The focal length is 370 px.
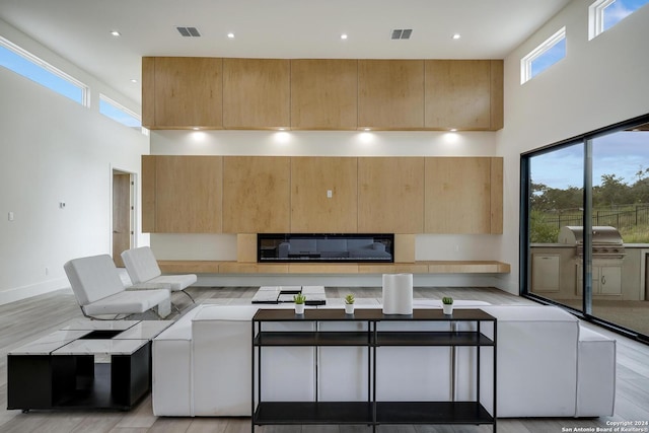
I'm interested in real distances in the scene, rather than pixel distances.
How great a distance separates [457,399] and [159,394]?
173cm

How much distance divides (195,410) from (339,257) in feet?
13.7

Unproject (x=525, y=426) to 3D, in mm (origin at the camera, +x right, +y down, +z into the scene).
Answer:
(1154, 1203, 2143)

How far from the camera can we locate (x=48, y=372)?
89.1 inches

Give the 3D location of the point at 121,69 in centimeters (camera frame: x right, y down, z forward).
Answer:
(-365, -264, 670)

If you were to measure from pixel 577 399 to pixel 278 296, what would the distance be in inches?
109

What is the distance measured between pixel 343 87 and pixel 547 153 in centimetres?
322

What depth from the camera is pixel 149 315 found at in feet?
14.5

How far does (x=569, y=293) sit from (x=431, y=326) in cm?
373

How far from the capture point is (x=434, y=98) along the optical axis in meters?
6.22

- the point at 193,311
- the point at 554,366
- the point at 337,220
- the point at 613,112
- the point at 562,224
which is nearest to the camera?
the point at 554,366

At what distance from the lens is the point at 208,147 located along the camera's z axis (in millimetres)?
6379

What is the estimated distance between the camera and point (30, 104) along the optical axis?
5.58 metres

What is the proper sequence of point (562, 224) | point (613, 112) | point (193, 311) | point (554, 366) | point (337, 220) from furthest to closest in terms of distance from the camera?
1. point (337, 220)
2. point (562, 224)
3. point (613, 112)
4. point (193, 311)
5. point (554, 366)

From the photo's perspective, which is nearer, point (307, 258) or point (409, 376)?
point (409, 376)

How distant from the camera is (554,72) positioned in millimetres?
4914

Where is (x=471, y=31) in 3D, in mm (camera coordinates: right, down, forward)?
(2070, -2607, 5281)

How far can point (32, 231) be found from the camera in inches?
222

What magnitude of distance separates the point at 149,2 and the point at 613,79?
17.5 ft

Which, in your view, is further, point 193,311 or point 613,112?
point 613,112

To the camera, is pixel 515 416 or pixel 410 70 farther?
pixel 410 70

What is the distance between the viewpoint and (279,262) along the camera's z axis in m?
6.18

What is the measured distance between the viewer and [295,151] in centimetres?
639
